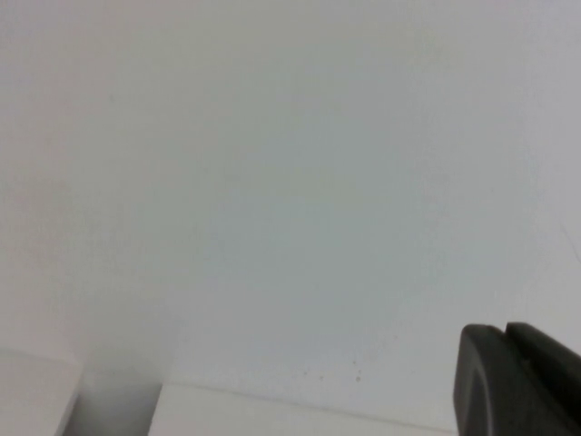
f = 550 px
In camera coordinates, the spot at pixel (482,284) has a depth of 54.7 cm.
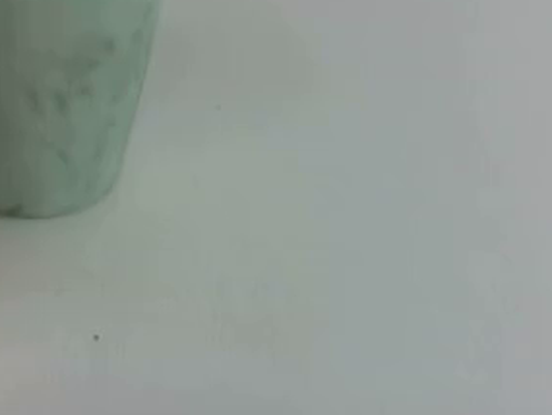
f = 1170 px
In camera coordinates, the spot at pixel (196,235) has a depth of 38.1 cm.
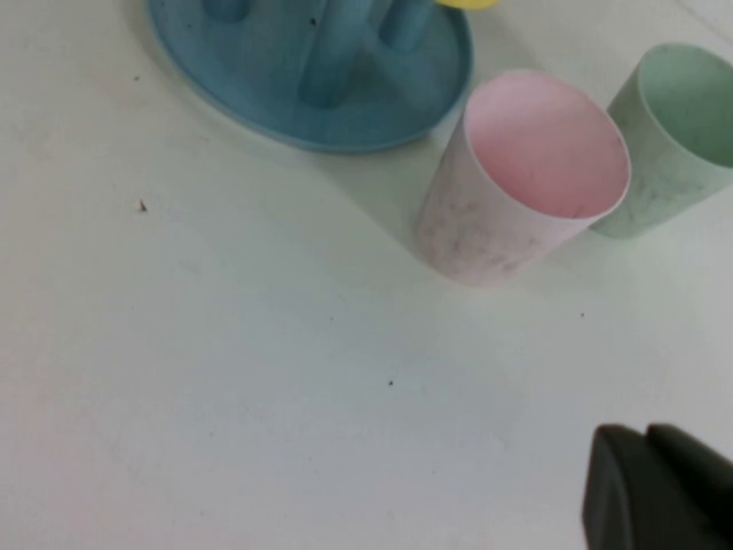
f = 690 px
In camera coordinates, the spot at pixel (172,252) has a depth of 31.6 cm.
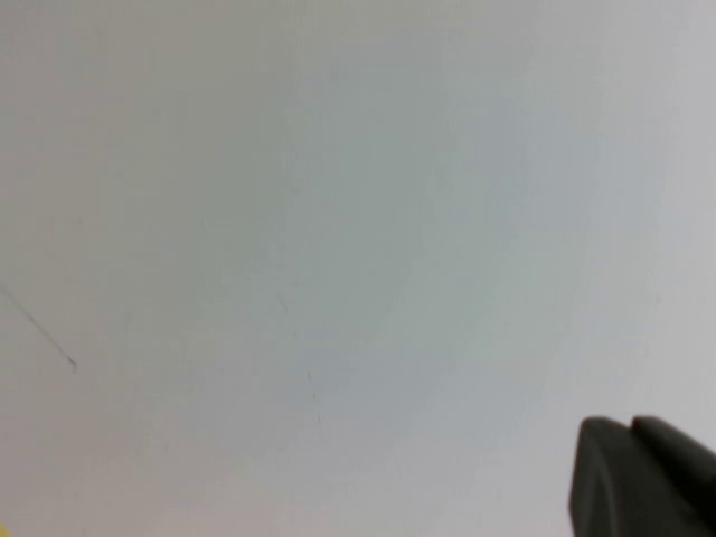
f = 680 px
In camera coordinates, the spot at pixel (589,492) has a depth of 11.0 cm.
